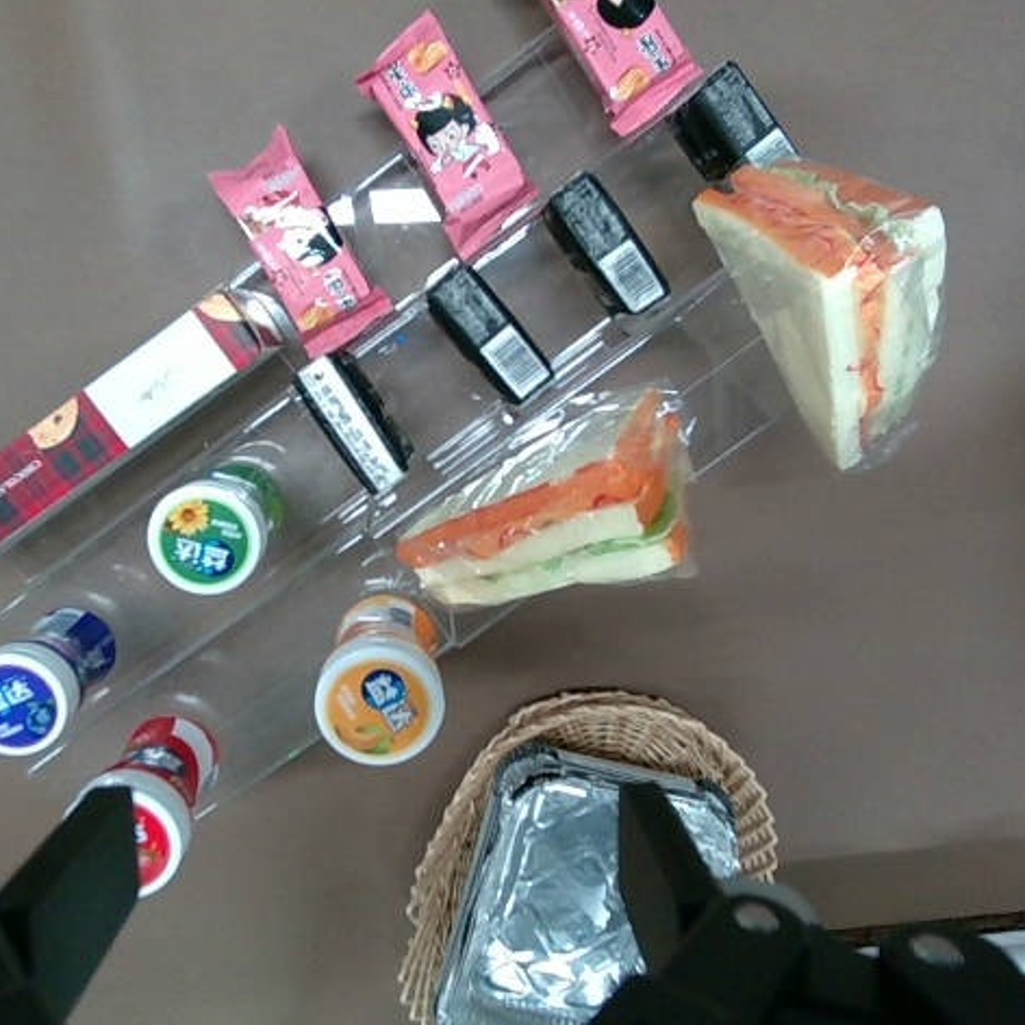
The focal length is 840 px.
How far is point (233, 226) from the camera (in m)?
0.541
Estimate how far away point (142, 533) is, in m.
0.565
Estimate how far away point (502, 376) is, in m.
0.416
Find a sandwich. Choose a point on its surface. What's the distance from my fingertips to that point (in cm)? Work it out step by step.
Where the fingertips would meet: pixel (385, 792), depth ≈ 15.5 cm
Sandwich: pixel (830, 252), depth ≈ 31.3 cm
Ahead = object depth − fingertip depth = 31.3 − 15.5 = 15.8 cm
Right of the fingertips ≈ 15.8 cm
Down from the fingertips ≈ -14.8 cm
Straight-line distance = √(ahead² + right² + down²) = √(15.8² + 15.8² + (-14.8)²) = 26.8 cm
